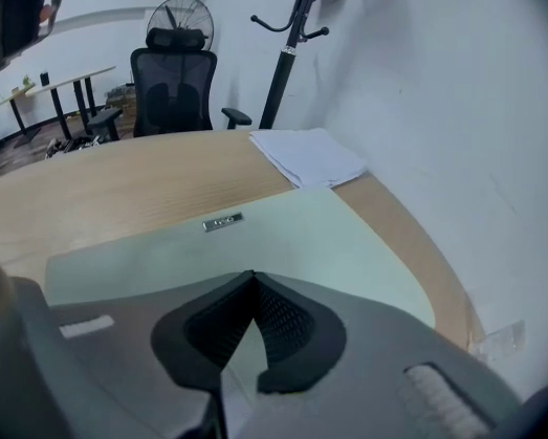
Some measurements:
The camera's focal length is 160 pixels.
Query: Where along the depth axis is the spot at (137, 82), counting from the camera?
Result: Estimated at 47 centimetres.
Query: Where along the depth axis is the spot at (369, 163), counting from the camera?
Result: Estimated at 45 centimetres.
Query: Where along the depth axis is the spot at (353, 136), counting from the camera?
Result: Estimated at 46 centimetres.
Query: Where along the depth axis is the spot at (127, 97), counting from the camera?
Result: Estimated at 120 centimetres.
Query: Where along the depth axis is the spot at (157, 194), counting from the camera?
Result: Estimated at 19 centimetres.
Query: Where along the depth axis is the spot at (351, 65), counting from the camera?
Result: Estimated at 35 centimetres.
